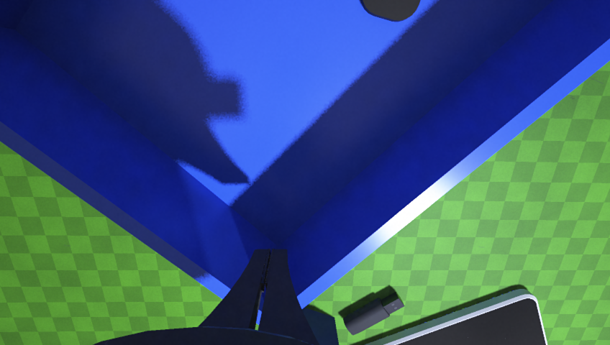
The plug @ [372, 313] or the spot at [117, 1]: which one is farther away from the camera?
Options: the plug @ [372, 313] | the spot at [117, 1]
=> the plug @ [372, 313]
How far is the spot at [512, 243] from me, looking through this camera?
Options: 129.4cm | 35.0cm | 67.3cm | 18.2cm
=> 18.2cm
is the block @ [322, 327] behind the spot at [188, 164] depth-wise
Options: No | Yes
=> Yes
